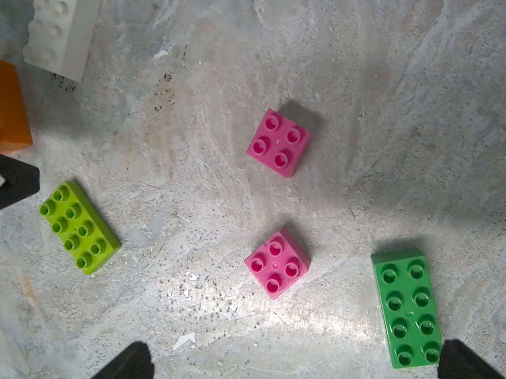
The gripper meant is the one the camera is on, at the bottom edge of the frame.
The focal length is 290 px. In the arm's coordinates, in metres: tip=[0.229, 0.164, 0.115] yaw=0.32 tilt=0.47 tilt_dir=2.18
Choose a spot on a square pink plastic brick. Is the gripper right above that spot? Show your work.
Square pink plastic brick: pixel (279, 261)
Where the gripper would land: (315, 266)
Gap right in the image ≈ -0.023 m
Gap up in the image ≈ 0.007 m
Image right, in the arm's axes = (cos(yaw), sin(yaw)) = (cos(0.32), sin(0.32)) = (0.949, 0.315)
Image up, in the arm's axes = (-sin(yaw), cos(yaw)) = (-0.315, 0.949)
Move = gap right * image right + gap up * image up = -0.023 * (0.949, 0.315) + 0.007 * (-0.315, 0.949) = (-0.024, -0.001) m
Goal = tip + move = (0.229, 0.164) + (-0.024, -0.001) = (0.205, 0.163) m
Distance to move = sqrt((-0.024)^2 + (-0.001)^2) = 0.024 m
Lined up (within 0.02 m)? 0.024 >= 0.02, so no
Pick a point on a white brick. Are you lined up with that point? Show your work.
White brick: pixel (67, 3)
Where the gripper would land: (315, 266)
Gap right in the image ≈ -0.177 m
Gap up in the image ≈ 0.172 m
Image right, in the arm's axes = (cos(yaw), sin(yaw)) = (cos(0.32), sin(0.32)) = (0.949, 0.315)
Image up, in the arm's axes = (-sin(yaw), cos(yaw)) = (-0.315, 0.949)
Move = gap right * image right + gap up * image up = -0.177 * (0.949, 0.315) + 0.172 * (-0.315, 0.949) = (-0.222, 0.107) m
Goal = tip + move = (0.229, 0.164) + (-0.222, 0.107) = (0.007, 0.271) m
Distance to move = sqrt((-0.222)^2 + 0.107^2) = 0.246 m
Lined up (within 0.02 m)? 0.246 >= 0.02, so no
